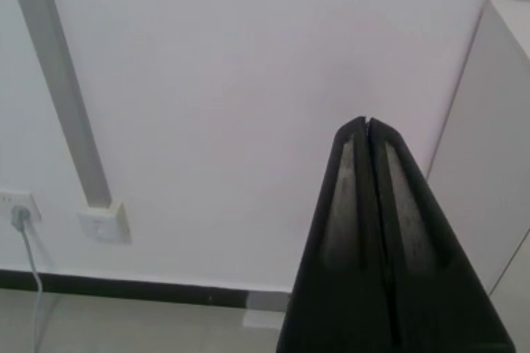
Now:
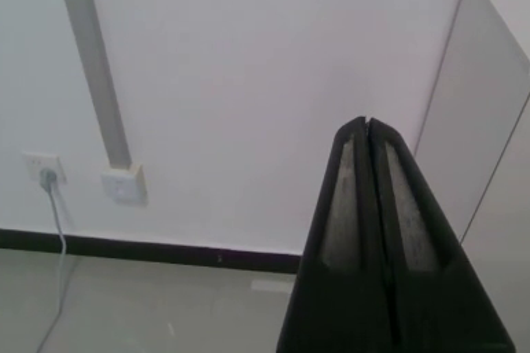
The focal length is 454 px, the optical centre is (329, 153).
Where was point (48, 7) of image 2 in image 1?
[11, 36]
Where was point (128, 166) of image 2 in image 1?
[107, 205]
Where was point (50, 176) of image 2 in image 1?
[22, 214]
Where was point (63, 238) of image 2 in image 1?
[39, 277]
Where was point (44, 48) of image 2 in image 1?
[9, 80]
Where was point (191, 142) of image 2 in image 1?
[176, 179]
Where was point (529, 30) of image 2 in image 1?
out of view
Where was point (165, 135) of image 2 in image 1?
[147, 171]
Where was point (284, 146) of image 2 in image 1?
[279, 183]
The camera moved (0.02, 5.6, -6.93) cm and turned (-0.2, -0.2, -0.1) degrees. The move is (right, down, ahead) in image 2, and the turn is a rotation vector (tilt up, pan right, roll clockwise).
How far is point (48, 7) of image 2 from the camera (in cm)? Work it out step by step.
In image 1: (11, 36)
Lens distortion: small
With the camera's turn undone = (11, 36) rotated by (0.2, 0.2, 0.1) degrees = (13, 34)
Disparity in x = 13 - 48 = -35 px
Pixels from centre = 13 - 329 = -316 px
Depth = (focal length * move right - pixels from centre * move ahead) / disparity = (454 * 0.02 - (-316) * (-6.93)) / (-35) = (9.08 - 2189.88) / (-35) = -2180.8 / (-35) = 62.3 cm
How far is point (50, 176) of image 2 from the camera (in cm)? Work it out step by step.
In image 1: (22, 214)
Lens distortion: small
With the camera's turn undone = (22, 214) rotated by (0.2, 0.2, 0.1) degrees = (24, 212)
Disparity in y = 212 - 176 = 36 px
Pixels from centre = 212 - 153 = 59 px
Depth = (focal length * move down - pixels from centre * move ahead) / disparity = (454 * 5.6 - 59 * (-6.93)) / 36 = (2542.4 - (-408.87)) / 36 = 2951.27 / 36 = 82.0 cm
